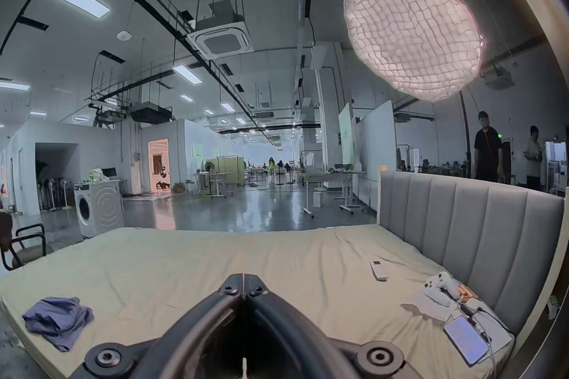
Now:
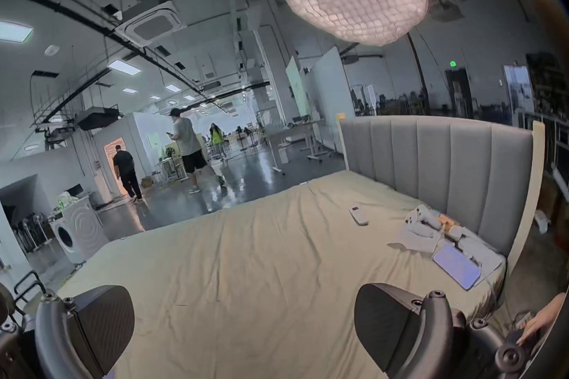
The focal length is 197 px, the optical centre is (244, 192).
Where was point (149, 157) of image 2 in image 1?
[188, 165]
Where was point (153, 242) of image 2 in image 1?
[165, 240]
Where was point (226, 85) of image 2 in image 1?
[278, 118]
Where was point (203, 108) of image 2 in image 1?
[252, 135]
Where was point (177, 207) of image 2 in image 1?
[200, 219]
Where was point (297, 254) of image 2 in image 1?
[305, 292]
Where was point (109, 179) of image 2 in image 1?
[144, 173]
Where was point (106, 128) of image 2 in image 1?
[155, 125]
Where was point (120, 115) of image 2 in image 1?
[172, 118]
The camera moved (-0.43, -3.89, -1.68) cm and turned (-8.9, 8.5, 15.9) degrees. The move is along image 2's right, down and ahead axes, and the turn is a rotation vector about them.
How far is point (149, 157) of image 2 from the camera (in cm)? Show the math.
In image 1: (188, 165)
Lens distortion: too large to triangulate
Estimated depth ≈ 664.1 cm
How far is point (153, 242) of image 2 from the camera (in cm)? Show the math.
In image 1: (165, 240)
Lens distortion: too large to triangulate
Estimated depth ≈ 110.3 cm
